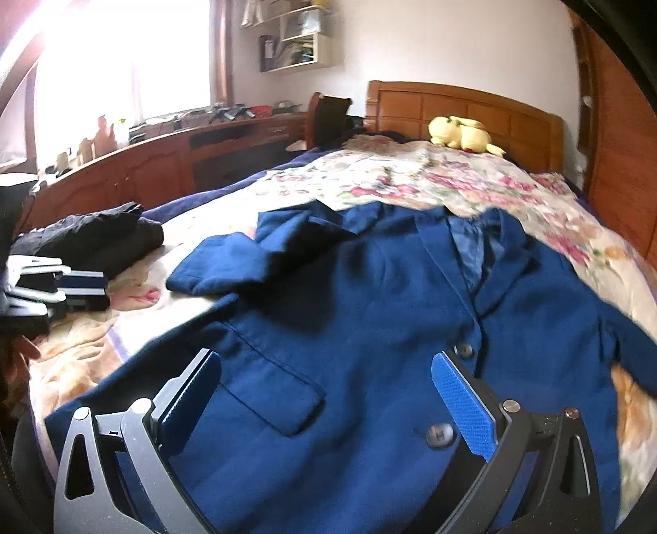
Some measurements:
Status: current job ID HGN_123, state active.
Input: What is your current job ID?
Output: The current job ID is HGN_123.
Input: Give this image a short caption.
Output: Gripper fingers reach over clothing laid out in a sunlit bedroom.
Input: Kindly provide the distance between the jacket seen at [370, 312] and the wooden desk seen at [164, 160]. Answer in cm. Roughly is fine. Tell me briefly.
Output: Somewhere around 109 centimetres.
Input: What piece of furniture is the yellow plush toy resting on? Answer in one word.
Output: Bed
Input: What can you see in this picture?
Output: A blue buttoned garment is spread out on a bed with a floral cover in a bedroom, with gripper fingers in the foreground and wooden furniture by a bright window.
